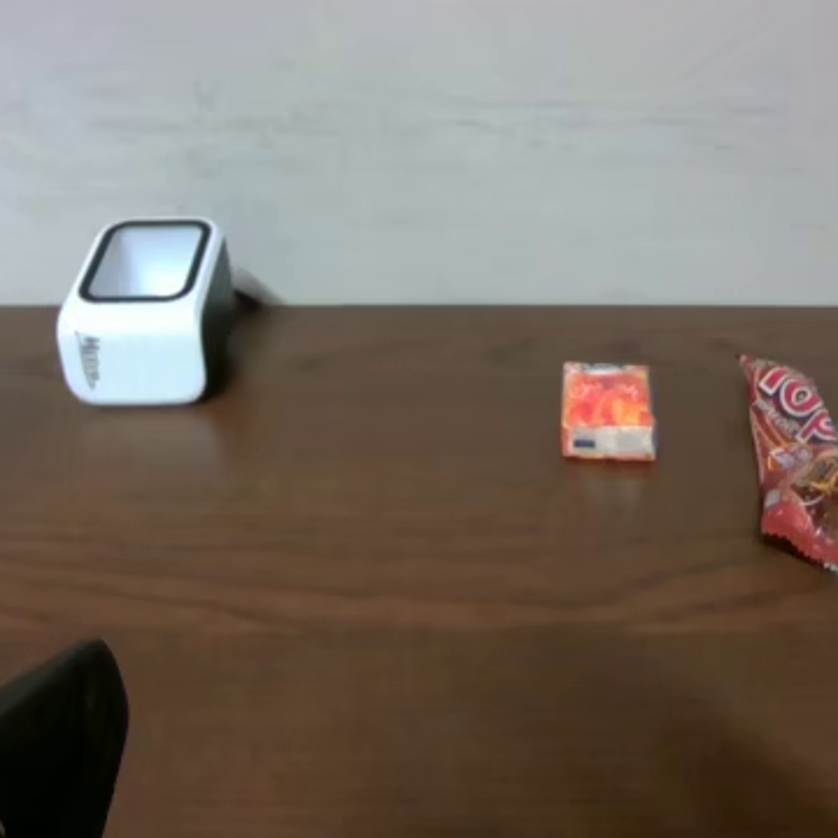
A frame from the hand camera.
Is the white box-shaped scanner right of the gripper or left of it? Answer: left
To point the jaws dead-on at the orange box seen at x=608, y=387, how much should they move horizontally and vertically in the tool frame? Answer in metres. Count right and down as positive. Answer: 0.07, 0.10
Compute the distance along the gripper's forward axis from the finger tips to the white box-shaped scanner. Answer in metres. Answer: 0.36
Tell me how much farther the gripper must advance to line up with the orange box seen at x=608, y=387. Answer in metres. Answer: 0.34
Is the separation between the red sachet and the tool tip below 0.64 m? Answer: yes
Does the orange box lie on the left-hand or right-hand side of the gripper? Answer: right
